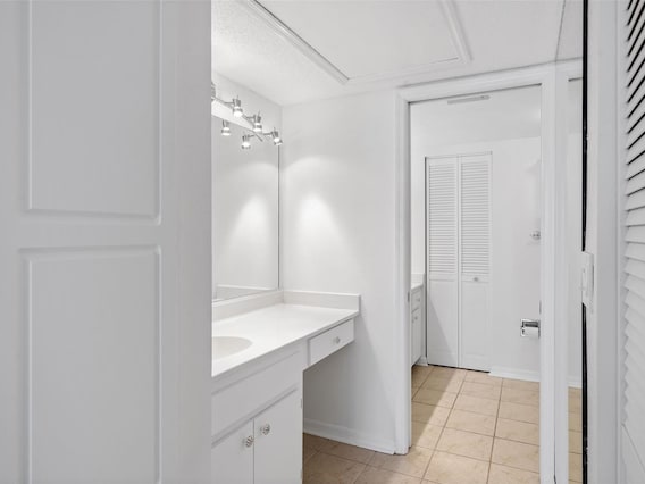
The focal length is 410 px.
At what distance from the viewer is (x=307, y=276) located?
2.76 metres

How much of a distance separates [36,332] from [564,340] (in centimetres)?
215

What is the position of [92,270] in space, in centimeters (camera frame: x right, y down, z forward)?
(-43, 5, 78)

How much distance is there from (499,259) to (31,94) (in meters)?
3.75

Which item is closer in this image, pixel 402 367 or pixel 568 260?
pixel 568 260

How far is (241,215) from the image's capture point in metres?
2.54

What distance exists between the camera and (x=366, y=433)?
2.55m

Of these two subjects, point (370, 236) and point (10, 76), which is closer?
point (10, 76)

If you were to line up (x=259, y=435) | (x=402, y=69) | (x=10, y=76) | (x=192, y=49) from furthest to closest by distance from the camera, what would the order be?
(x=402, y=69) → (x=259, y=435) → (x=192, y=49) → (x=10, y=76)

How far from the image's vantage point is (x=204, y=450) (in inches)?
40.9

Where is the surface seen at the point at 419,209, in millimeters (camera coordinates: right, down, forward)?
(978, -325, 4038)

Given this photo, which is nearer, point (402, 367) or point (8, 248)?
point (8, 248)

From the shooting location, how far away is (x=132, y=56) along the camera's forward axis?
858mm

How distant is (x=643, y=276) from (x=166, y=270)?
3.00 feet

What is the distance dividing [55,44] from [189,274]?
1.74 ft

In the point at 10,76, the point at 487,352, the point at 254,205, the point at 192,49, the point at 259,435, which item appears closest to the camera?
the point at 10,76

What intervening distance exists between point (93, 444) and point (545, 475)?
7.31 feet

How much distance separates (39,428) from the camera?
69 centimetres

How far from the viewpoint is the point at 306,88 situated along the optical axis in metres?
2.50

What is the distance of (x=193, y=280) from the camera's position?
103 centimetres

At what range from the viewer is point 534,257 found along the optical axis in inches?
140

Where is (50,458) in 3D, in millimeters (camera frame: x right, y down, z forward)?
(-465, 370, 715)

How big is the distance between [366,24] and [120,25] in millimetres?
1225
